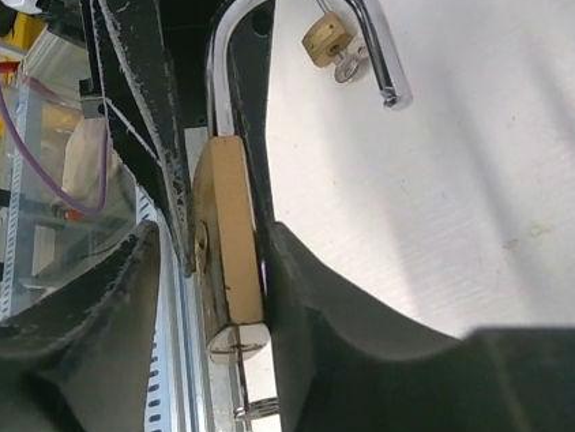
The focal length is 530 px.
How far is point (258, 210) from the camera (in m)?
0.158
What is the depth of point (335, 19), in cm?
35.0
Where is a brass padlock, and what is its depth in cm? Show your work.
Position in the image: (225, 254)
Endpoints: (211, 138), (238, 352)
Size in pixels = √((238 − 211)² + (352 − 138)²) = 216 px
True size ≈ 5.8 cm
Distance from the camera = focal length × true size ÷ size in pixels = 530 × 5.8 ÷ 216 = 14.2 cm
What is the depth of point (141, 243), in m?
0.121
